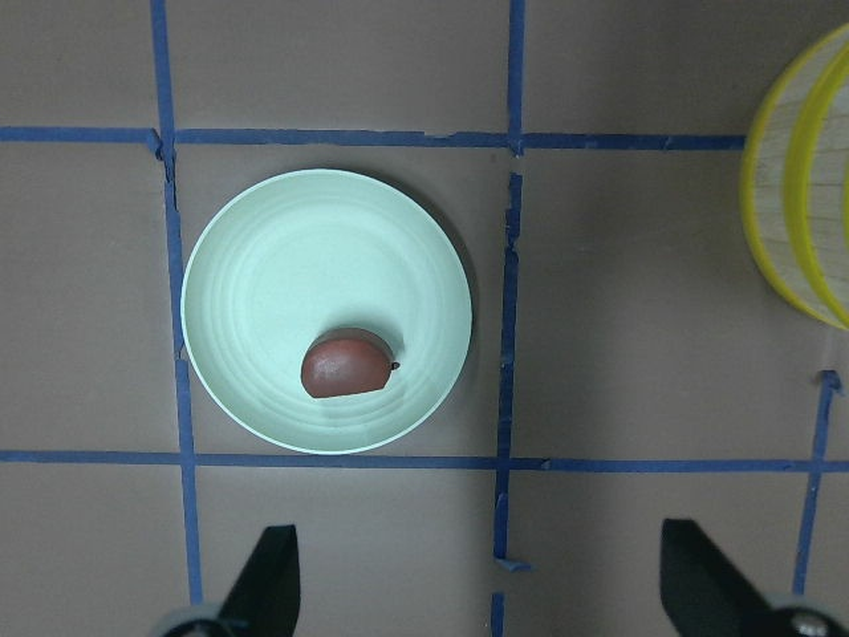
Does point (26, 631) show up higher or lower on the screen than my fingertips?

In the picture, point (26, 631) appears lower than the fingertips.

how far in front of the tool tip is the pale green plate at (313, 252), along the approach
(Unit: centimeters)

28.8 cm or so.

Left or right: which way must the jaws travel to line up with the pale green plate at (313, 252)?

Left, that's it.

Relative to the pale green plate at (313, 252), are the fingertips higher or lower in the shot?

In the shot, the fingertips appear lower than the pale green plate at (313, 252).

